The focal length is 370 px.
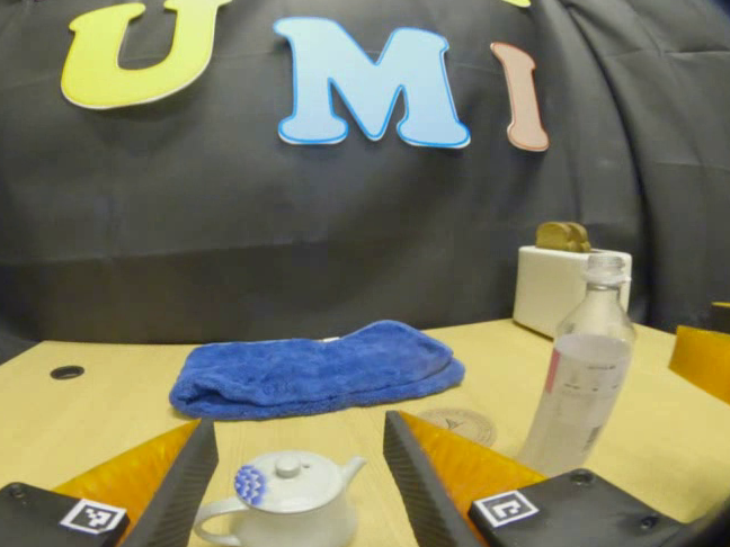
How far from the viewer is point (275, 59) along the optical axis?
1.822 feet

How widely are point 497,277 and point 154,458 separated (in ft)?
2.40

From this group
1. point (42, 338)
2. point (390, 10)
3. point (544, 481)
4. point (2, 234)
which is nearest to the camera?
point (544, 481)

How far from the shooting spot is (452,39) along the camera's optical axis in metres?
0.65

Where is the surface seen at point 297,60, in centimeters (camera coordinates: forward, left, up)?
(56.6, 10.5, 46.1)

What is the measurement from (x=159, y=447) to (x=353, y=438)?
27.3 centimetres

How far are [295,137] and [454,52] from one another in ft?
1.47

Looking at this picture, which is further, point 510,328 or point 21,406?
point 510,328

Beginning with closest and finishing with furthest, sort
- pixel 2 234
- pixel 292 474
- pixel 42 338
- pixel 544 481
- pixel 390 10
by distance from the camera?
pixel 544 481
pixel 292 474
pixel 2 234
pixel 42 338
pixel 390 10

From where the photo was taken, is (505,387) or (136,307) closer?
(505,387)

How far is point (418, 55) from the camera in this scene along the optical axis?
0.62 meters

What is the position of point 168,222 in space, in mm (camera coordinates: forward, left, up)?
(532, 326, 99)

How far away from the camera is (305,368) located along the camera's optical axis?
1.414 feet

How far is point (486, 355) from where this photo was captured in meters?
0.55

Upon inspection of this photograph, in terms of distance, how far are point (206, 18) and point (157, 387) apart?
0.76m

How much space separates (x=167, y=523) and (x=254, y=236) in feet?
1.83

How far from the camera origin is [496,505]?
68 mm

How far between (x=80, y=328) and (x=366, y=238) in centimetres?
57.5

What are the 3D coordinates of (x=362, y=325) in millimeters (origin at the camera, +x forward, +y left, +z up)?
(668, 3, -111)

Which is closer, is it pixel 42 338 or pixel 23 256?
pixel 23 256

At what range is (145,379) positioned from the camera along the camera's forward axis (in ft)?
1.38

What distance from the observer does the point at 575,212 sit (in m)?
0.77

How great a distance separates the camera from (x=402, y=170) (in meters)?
0.65
